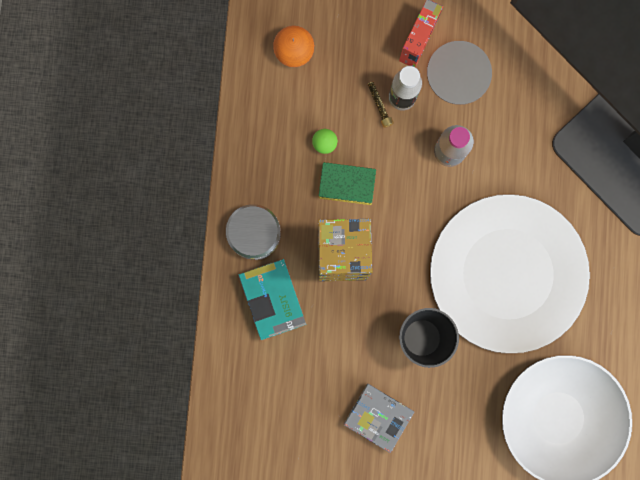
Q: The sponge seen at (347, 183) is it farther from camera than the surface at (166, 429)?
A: No.
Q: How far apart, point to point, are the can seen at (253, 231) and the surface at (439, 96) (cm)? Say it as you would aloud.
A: Thirty-seven centimetres.
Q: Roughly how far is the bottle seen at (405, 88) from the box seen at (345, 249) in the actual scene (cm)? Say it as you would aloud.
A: Twenty-eight centimetres.
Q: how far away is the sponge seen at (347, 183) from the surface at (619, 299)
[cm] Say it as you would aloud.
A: Forty-seven centimetres.
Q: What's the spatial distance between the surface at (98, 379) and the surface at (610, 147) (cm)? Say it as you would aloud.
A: One hundred forty-five centimetres.
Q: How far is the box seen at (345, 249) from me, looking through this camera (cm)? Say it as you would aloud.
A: One hundred forty-one centimetres.
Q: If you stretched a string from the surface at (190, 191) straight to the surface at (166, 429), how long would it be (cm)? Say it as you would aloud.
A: Sixty centimetres.
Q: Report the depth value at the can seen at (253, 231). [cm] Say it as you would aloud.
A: One hundred fifty-six centimetres.
